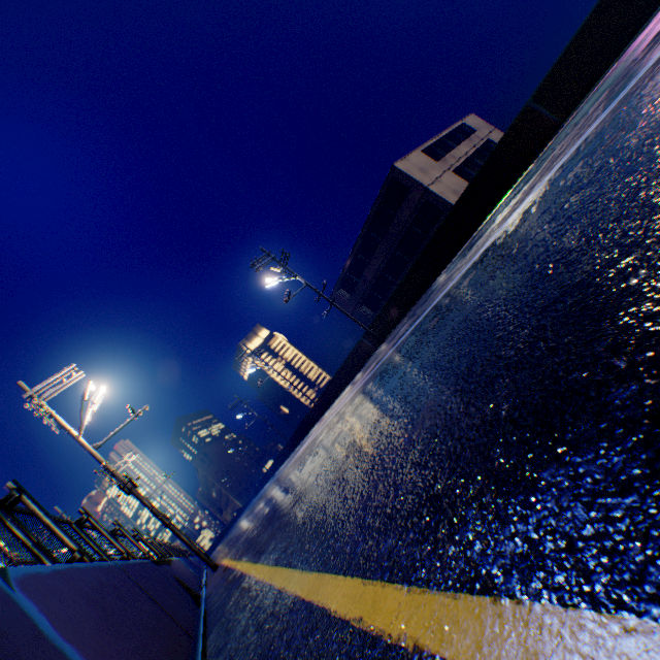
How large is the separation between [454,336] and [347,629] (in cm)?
230

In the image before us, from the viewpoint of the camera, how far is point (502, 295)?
2426 millimetres

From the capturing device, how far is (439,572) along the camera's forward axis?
3.02 feet

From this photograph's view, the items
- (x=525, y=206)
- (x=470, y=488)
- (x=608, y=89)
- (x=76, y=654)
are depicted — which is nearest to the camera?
(x=470, y=488)

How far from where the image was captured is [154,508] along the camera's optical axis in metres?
11.3

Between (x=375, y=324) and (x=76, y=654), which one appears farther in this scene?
(x=375, y=324)

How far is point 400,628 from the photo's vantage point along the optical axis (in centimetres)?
90

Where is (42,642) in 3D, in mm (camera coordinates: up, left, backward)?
(-1409, 1293, -1485)

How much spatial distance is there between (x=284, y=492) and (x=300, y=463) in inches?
86.2

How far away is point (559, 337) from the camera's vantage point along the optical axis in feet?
4.06

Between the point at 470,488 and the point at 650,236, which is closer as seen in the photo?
the point at 470,488

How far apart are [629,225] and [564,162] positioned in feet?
13.0

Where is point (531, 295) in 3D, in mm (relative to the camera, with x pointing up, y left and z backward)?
(194, -1132, -1854)

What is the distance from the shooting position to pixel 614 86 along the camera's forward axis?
5406 millimetres

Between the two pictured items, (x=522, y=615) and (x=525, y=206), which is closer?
(x=522, y=615)

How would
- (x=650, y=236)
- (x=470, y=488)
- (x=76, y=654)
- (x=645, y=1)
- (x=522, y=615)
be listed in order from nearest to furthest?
(x=522, y=615) → (x=470, y=488) → (x=650, y=236) → (x=76, y=654) → (x=645, y=1)

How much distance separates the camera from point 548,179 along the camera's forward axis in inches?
182

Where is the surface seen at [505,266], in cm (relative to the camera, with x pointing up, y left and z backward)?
(59, -163, -306)

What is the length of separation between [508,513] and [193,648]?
13.7 ft

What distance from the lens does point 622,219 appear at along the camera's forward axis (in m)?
1.47

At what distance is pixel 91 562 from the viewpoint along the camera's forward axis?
3096 millimetres

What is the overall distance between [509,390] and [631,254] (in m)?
0.65

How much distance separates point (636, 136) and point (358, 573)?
10.1 ft
